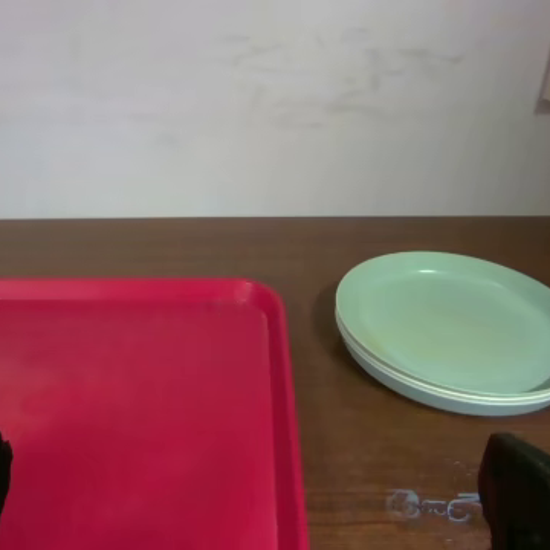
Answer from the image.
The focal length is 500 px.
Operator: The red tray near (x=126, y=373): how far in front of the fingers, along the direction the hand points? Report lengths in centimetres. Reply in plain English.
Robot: The remaining forward travel before the fingers are even with the red tray near (x=126, y=373) is 23.1 cm.
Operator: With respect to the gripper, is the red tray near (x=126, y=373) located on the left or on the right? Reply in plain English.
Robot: Relative to my fingers, the red tray near (x=126, y=373) is on my left.
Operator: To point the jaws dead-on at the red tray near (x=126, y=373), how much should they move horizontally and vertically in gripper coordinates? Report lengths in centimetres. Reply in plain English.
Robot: The alignment correction needed for the red tray near (x=126, y=373) in the gripper's own frame is 8.7 cm left and 14.9 cm down.
